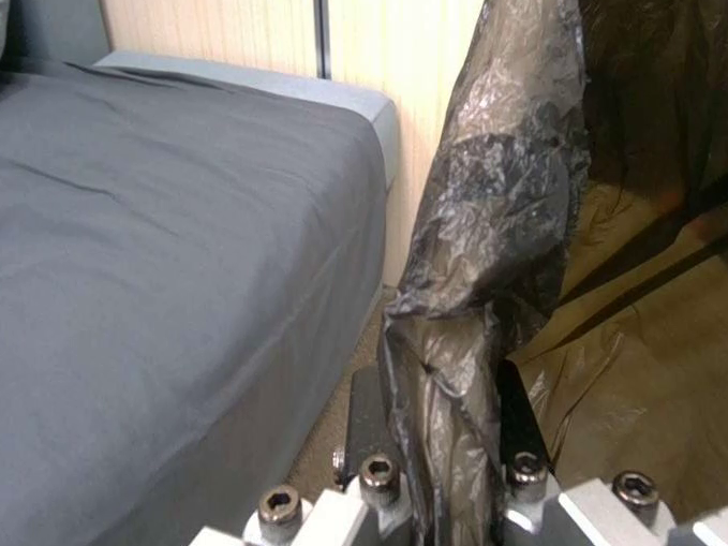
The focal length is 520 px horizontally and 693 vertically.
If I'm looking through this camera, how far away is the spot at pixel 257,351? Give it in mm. 444 mm
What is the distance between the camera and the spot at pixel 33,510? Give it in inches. 11.3 in
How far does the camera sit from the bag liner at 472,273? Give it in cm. 10.9 cm
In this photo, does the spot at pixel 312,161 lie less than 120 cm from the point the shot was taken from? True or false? True
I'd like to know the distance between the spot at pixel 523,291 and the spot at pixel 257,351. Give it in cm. 35.4 cm
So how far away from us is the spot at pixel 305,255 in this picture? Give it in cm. 51.8 cm
